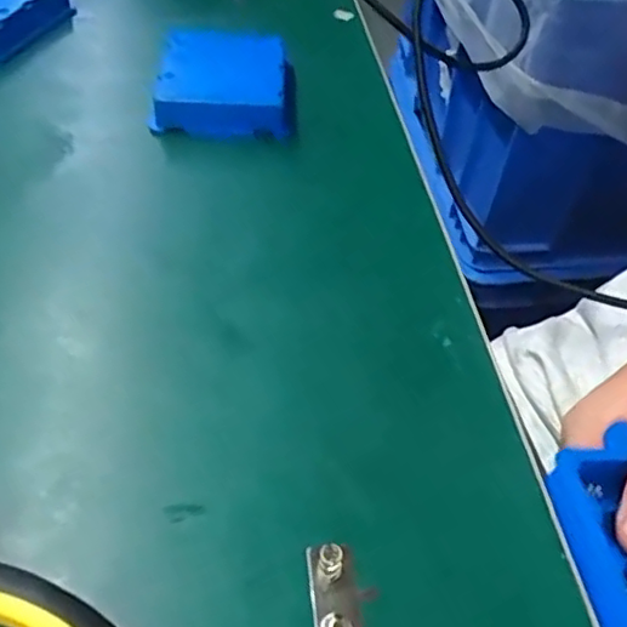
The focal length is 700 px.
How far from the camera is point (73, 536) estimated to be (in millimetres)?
201

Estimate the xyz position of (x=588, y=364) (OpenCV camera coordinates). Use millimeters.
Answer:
(155, 29, 391)

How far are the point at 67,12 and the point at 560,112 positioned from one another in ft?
1.146

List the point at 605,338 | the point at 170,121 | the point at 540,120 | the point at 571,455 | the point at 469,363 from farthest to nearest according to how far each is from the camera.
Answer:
the point at 540,120, the point at 605,338, the point at 170,121, the point at 469,363, the point at 571,455

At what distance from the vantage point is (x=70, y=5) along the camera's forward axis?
1.265 ft

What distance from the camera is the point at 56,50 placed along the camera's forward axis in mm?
365

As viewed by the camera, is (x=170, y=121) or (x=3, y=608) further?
(x=170, y=121)

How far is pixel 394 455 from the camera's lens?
0.224 meters

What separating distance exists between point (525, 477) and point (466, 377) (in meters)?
0.041

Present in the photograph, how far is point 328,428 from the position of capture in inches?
9.00

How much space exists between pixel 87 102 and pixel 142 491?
0.202 metres

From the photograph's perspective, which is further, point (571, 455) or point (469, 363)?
point (469, 363)

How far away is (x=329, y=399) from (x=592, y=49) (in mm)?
377

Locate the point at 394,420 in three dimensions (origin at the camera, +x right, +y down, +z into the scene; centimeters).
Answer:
(2.7, 3.5, 23.4)

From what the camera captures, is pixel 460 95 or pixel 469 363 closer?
pixel 469 363

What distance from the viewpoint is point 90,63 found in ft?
1.177

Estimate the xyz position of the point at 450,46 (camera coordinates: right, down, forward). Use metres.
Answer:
(0.141, -0.274, 0.706)

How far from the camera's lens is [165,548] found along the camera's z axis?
20.1cm

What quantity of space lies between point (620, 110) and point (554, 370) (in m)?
0.257

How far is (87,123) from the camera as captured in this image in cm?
32.1

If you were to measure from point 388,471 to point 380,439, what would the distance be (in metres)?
0.011

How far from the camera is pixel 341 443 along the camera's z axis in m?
0.225

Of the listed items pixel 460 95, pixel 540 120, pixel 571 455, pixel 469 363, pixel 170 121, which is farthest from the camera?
pixel 460 95
